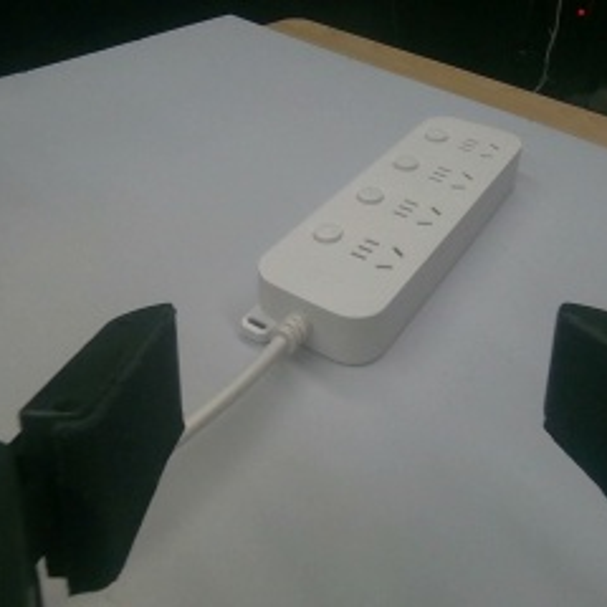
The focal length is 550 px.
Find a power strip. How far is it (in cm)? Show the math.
Location: (393, 233)
Endpoints: (345, 188), (449, 272)
Span in pixels = sqrt((449 - 345)**2 + (272 - 188)**2) = 134 px
Real span ~ 7.3 cm
Distance = focal length * real span / span in pixels = 550 * 7.3 / 134 = 30.0 cm
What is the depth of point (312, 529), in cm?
19.9
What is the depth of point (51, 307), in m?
0.285
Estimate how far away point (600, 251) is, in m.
0.316
